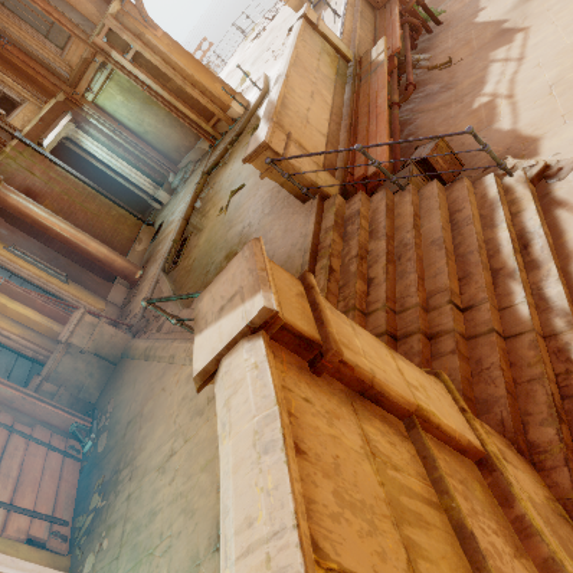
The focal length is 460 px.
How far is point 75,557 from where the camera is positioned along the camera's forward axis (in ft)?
16.6

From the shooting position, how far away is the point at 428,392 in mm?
3068

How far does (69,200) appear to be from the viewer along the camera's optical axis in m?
12.2

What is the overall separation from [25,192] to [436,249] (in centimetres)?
1050

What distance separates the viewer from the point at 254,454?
1.66 m

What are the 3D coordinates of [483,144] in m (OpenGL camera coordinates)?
(2.44, 1.80, -5.75)

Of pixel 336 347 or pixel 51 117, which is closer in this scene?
pixel 336 347

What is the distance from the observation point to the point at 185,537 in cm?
377

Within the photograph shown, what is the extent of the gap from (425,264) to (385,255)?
0.48 meters

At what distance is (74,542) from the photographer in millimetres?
5285

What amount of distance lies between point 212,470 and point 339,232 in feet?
11.6

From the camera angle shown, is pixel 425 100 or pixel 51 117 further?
pixel 51 117

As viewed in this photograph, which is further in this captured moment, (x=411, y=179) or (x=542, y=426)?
(x=411, y=179)

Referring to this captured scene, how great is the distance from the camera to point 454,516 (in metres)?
2.26

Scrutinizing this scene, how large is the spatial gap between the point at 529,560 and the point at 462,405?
38.0 inches

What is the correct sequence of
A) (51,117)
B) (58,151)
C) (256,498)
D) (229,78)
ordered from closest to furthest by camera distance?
(256,498) → (51,117) → (58,151) → (229,78)

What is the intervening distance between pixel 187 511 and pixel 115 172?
43.7ft

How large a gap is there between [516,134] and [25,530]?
27.0 ft

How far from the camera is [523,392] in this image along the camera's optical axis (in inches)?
173

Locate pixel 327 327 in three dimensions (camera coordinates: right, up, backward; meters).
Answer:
(0.20, -0.20, -2.41)

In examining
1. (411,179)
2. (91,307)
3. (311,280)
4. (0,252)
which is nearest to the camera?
(311,280)

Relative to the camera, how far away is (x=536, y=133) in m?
6.82

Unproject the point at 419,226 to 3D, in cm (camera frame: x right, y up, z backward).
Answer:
(171, 80, -603)
